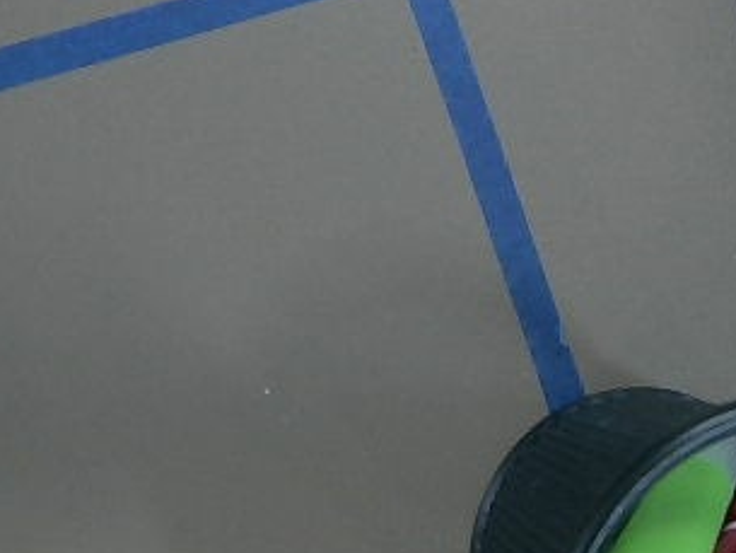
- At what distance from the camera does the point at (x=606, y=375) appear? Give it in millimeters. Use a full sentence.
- The point at (x=606, y=375) lies at roughly 273 mm from the camera.
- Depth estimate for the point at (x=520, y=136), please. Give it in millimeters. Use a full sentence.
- The distance between the lens and the point at (x=520, y=136) is 275 mm.
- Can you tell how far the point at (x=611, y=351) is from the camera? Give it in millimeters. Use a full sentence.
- The distance between the camera and the point at (x=611, y=351) comes out to 274 mm.
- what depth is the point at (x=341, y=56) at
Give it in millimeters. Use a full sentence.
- The point at (x=341, y=56) appears at a camera distance of 273 mm.
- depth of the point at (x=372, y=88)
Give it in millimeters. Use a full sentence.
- The depth of the point at (x=372, y=88) is 273 mm.
